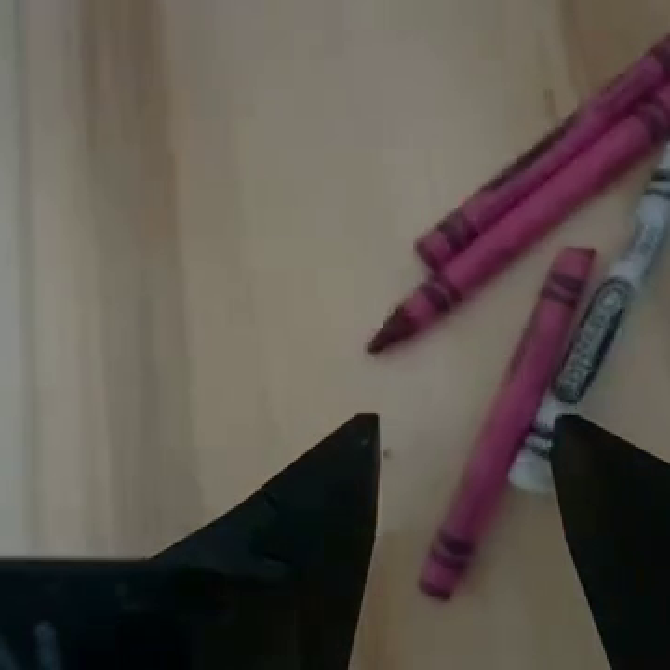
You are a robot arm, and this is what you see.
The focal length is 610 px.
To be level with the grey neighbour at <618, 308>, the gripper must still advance 1 in.
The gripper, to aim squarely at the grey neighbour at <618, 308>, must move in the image up.
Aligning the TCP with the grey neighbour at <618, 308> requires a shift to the right.
